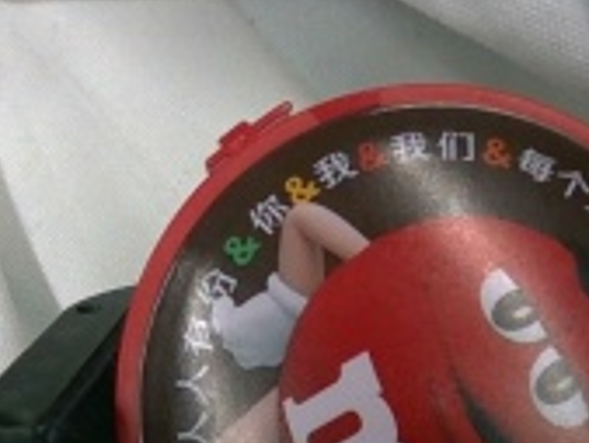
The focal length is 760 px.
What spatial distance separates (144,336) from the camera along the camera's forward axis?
2.73 inches

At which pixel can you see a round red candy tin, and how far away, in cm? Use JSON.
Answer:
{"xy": [433, 392], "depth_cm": 6.5}

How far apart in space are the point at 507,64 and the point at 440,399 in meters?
0.109

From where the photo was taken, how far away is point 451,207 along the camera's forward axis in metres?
0.069

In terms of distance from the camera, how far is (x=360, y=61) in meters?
0.159

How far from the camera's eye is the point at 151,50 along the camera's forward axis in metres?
0.159

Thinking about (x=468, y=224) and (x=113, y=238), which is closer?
(x=468, y=224)

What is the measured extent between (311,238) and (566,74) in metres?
0.060

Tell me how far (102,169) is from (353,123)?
0.304 feet

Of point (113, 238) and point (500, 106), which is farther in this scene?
point (113, 238)

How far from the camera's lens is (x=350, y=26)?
16.0 centimetres

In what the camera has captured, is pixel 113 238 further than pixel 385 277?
Yes

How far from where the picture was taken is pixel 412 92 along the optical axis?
0.239 ft

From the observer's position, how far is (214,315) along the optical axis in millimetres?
69

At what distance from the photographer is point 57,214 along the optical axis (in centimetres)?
15.2

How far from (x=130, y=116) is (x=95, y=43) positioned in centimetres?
1.7

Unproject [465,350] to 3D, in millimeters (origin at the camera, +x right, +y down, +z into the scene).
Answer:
(15, 11, 66)

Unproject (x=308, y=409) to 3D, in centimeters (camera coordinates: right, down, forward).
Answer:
(0.1, 1.7, 6.6)
